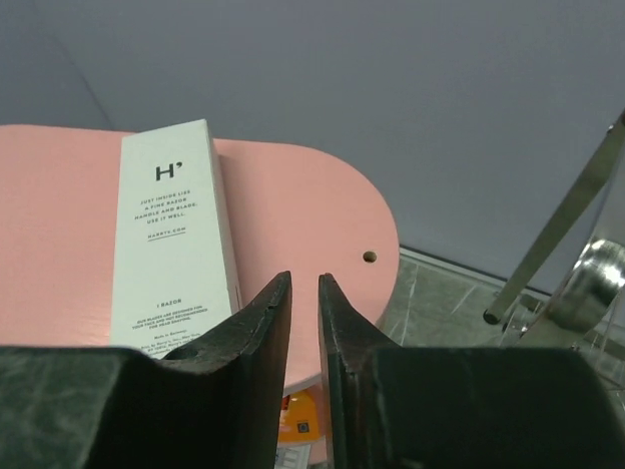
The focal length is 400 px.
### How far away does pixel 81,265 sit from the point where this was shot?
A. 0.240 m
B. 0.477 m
A

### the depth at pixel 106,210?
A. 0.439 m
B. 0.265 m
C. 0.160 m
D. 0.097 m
B

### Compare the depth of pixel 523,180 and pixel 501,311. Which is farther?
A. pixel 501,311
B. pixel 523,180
A

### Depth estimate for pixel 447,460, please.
0.028 m

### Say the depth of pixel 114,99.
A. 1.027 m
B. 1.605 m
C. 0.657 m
C

